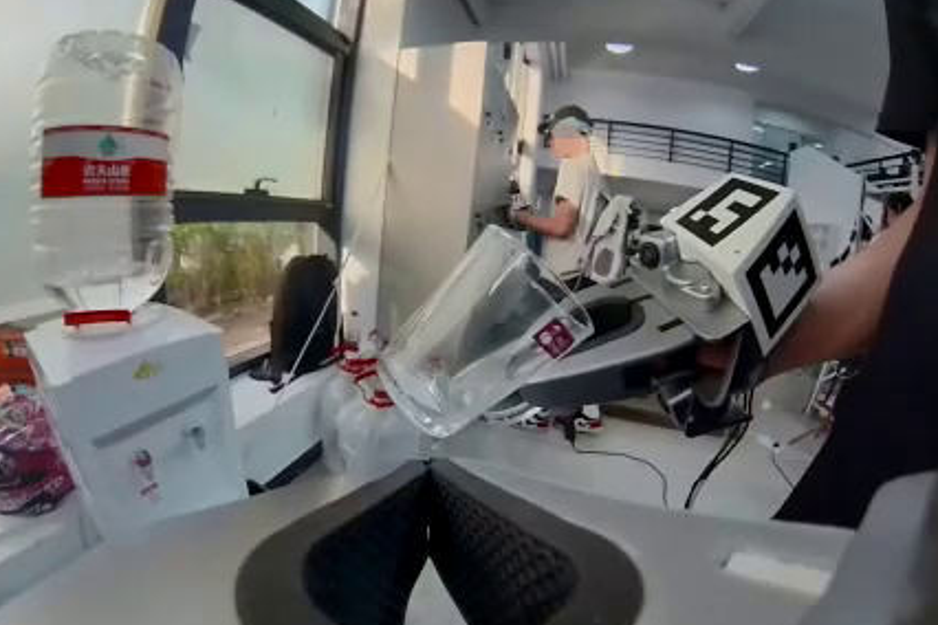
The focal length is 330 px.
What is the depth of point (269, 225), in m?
1.439
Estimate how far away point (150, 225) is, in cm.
43.4
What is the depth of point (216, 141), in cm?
100.4
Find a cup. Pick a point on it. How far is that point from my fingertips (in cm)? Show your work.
Where the fingertips would meet: at (453, 442), depth ≈ 11.0 cm
Cup: at (503, 318), depth ≈ 15.9 cm
Forward = object depth − fingertip depth = 15.9 − 11.0 = 4.9 cm
Right of the fingertips ≈ 2.7 cm
Down from the fingertips ≈ -3.9 cm
Straight-line distance = √(forward² + right² + down²) = √(4.9² + 2.7² + (-3.9)²) = 6.8 cm
